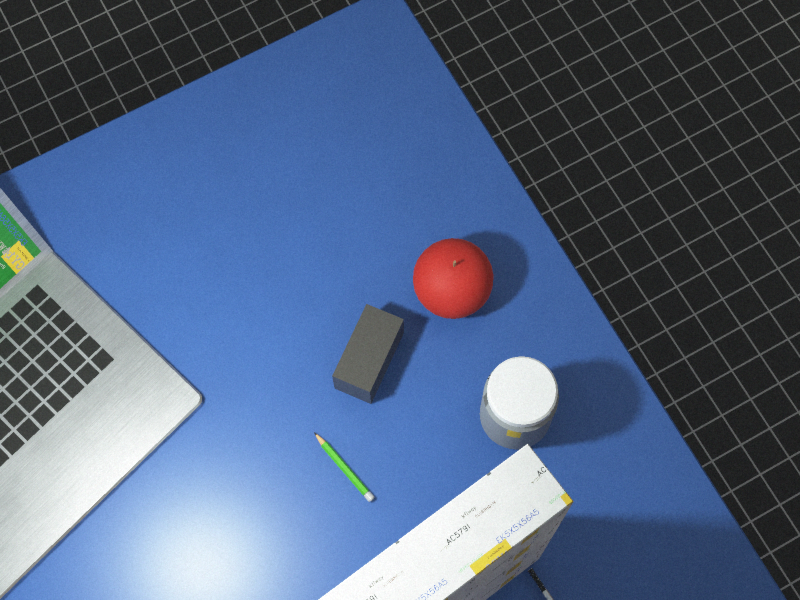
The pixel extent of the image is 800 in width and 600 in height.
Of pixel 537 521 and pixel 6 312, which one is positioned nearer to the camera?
pixel 537 521

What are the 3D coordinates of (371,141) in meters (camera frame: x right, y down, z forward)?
(-0.029, -0.163, 1.406)

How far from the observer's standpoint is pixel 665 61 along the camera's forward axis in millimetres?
2220

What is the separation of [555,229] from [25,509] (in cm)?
108.1

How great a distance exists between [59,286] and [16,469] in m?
0.18

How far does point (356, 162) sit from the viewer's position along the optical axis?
139.8 centimetres

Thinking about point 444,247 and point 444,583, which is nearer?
point 444,583

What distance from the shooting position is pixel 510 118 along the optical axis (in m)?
2.19

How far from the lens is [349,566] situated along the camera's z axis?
1264mm

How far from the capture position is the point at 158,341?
133.7cm

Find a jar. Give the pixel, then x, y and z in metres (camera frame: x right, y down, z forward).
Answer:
(519, 402), at (0.106, 0.091, 1.217)

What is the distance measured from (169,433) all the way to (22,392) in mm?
148

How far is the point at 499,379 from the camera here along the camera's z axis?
122.4 cm

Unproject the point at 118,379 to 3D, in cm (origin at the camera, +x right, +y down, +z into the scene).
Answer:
(-27.0, 7.6, 131.2)

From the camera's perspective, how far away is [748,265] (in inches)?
82.82

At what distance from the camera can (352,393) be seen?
1307mm

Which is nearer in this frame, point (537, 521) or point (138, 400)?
point (537, 521)

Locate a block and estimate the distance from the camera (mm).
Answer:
(368,353), 1286 mm

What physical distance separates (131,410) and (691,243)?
3.591 ft
